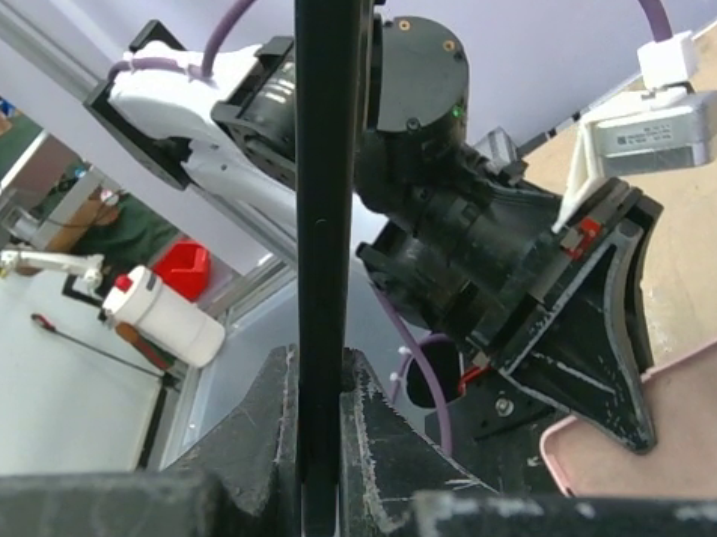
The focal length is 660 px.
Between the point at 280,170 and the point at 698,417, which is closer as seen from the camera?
the point at 698,417

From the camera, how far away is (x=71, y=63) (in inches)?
27.88

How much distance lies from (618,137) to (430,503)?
0.261m

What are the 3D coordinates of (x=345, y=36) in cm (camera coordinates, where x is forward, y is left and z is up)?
(7.6, 0.2, 2.7)

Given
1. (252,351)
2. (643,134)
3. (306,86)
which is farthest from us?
(252,351)

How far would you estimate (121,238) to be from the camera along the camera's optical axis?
1.594 meters

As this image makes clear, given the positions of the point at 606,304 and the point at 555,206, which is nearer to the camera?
the point at 606,304

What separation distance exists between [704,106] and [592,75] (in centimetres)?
50.5

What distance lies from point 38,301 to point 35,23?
2.563 m

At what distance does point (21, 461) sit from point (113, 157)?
6.744 ft

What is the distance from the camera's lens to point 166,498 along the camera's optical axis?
1.32 inches

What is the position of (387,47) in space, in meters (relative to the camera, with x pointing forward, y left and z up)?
(0.278, -0.012, 0.093)

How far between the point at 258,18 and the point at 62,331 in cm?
265.2

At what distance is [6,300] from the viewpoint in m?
2.826

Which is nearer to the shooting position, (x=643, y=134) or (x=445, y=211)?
(x=643, y=134)

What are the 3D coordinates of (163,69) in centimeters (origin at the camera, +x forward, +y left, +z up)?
(46.7, 14.1, 14.3)

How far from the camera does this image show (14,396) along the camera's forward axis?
262.7 cm

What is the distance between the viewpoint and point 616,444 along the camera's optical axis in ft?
1.118

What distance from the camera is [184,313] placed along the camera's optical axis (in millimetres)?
938

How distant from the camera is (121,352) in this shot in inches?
124.04

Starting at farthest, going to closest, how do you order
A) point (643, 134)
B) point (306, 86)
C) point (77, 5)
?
point (77, 5), point (643, 134), point (306, 86)

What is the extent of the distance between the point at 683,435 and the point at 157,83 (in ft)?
1.300

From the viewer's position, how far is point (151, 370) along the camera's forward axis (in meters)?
3.232
